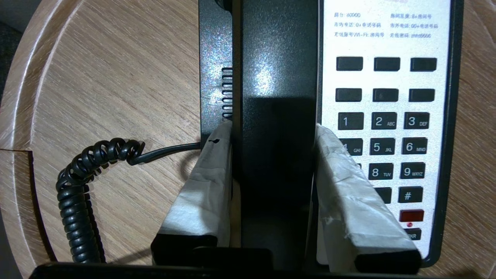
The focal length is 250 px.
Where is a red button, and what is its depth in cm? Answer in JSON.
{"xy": [409, 215], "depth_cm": 15.3}
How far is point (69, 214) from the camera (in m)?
0.168
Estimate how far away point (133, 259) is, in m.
0.184
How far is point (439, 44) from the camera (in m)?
0.140
